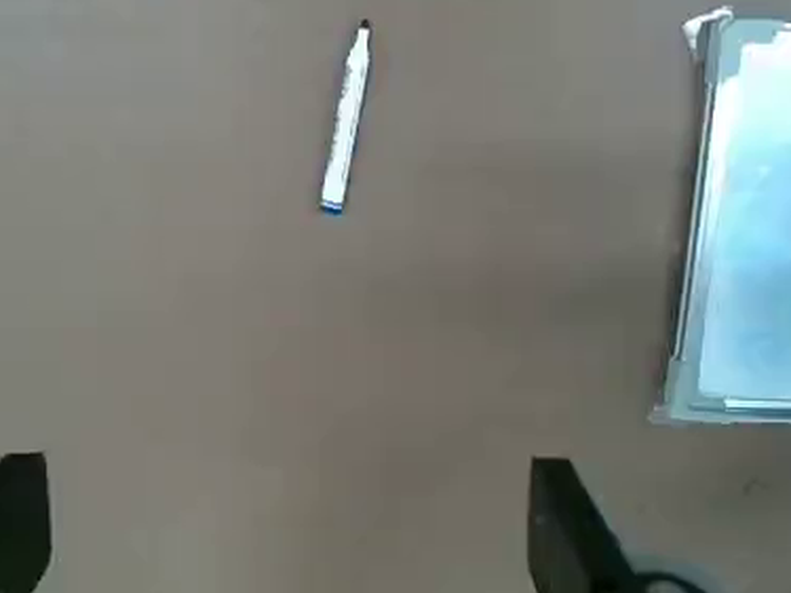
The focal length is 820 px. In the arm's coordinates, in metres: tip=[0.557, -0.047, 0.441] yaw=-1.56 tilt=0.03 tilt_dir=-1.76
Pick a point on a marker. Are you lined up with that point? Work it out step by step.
Marker: pixel (359, 60)
Going straight down, the gripper lands at: (315, 193)
Offset right in the image: about 0.032 m
Offset up in the image: about 0.094 m
Image right, in the arm's axes = (cos(yaw), sin(yaw)) = (cos(-1.56), sin(-1.56)) = (0.011, -1.000)
Image up, in the arm's axes = (-sin(yaw), cos(yaw)) = (1.000, 0.011)
Move = offset right * image right + offset up * image up = 0.032 * (0.011, -1.000) + 0.094 * (1.000, 0.011) = (0.094, -0.031) m
New position = tip + move = (0.557, -0.047) + (0.094, -0.031) = (0.651, -0.078) m
Distance to move = sqrt(0.094^2 + (-0.031)^2) = 0.099 m
Lined up (within 0.02 m)? 0.099 >= 0.02, so no
